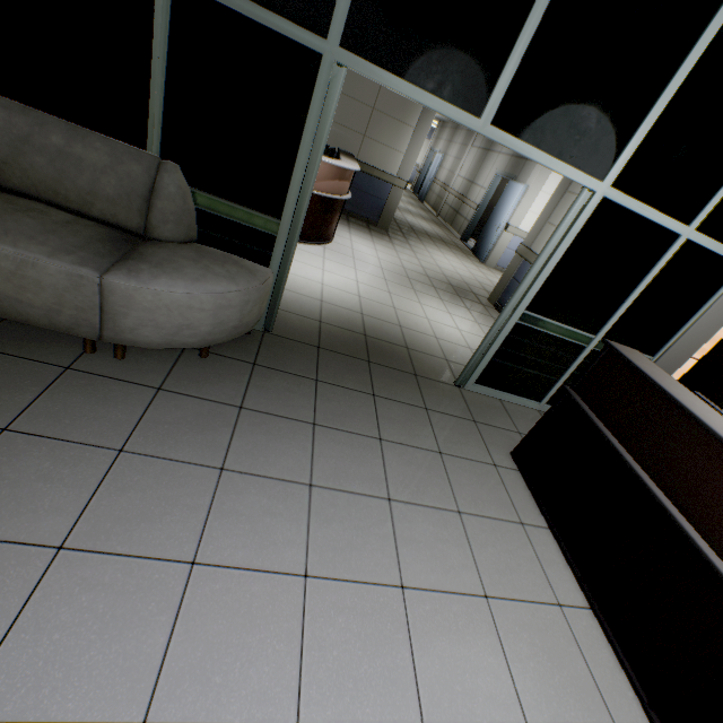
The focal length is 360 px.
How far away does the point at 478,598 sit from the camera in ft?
6.31

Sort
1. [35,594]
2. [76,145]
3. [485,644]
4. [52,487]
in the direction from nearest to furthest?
[35,594] → [52,487] → [485,644] → [76,145]

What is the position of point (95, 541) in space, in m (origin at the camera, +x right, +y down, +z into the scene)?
(-1.10, 0.74, 1.49)

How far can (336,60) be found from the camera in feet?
7.18

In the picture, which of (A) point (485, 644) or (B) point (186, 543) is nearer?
(B) point (186, 543)

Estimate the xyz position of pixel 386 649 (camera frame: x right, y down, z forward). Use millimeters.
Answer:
(110, 1250, 1571)

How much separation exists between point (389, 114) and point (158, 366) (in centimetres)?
733

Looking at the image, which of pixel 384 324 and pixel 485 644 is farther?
pixel 384 324

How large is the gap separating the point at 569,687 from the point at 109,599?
6.85 feet

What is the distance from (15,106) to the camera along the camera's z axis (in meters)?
2.12

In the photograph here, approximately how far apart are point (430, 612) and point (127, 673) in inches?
49.9

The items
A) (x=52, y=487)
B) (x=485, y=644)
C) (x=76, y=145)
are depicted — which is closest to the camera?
(x=52, y=487)

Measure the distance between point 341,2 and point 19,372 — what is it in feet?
8.98

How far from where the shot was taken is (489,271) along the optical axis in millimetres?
9328

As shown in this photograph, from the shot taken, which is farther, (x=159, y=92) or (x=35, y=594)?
(x=159, y=92)

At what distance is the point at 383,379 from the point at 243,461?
5.18 feet

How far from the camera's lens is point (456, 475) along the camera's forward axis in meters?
2.63

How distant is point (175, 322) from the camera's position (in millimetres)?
2236

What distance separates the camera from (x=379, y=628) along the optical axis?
1.62 metres

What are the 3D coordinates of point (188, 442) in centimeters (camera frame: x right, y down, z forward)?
(-97, 45, 203)

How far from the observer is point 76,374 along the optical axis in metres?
2.11

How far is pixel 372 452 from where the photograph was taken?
8.20 ft

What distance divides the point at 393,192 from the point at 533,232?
3.38 meters
